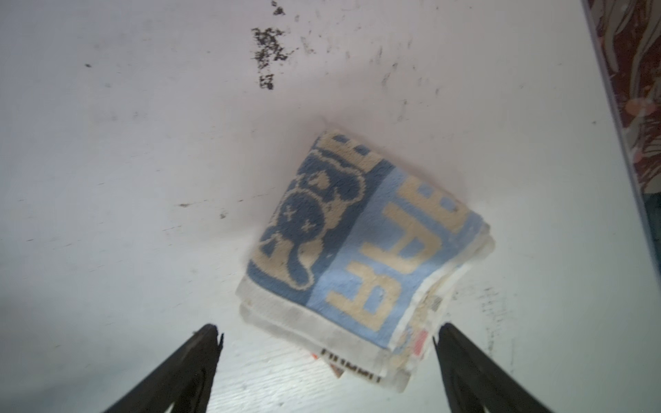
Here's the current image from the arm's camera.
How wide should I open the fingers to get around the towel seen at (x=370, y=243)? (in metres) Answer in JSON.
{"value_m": 0.135}

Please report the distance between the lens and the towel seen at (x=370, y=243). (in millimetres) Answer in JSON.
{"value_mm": 147}

